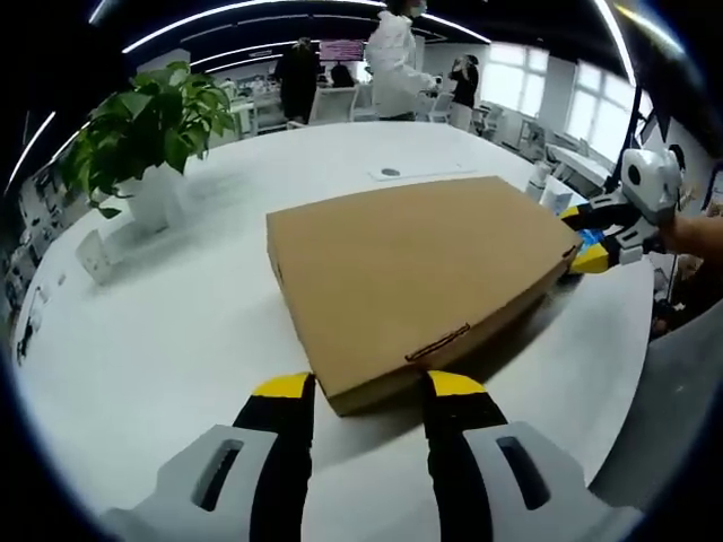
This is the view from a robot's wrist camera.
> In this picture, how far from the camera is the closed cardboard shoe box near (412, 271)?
13.8 cm.
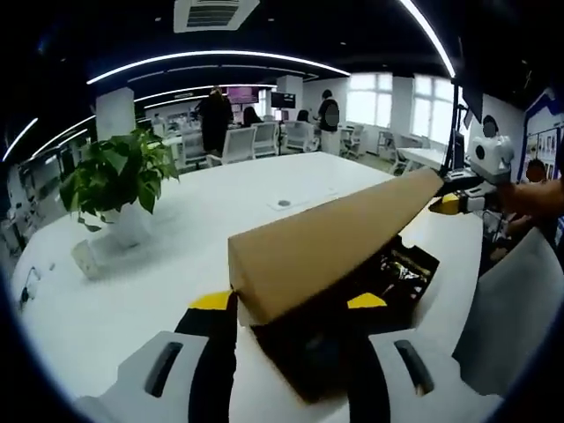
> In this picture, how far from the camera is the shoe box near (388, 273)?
24.7 cm.
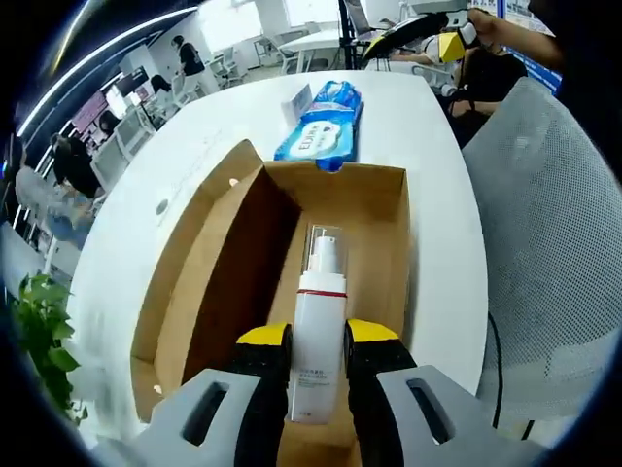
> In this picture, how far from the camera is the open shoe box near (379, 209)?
23.6 cm.
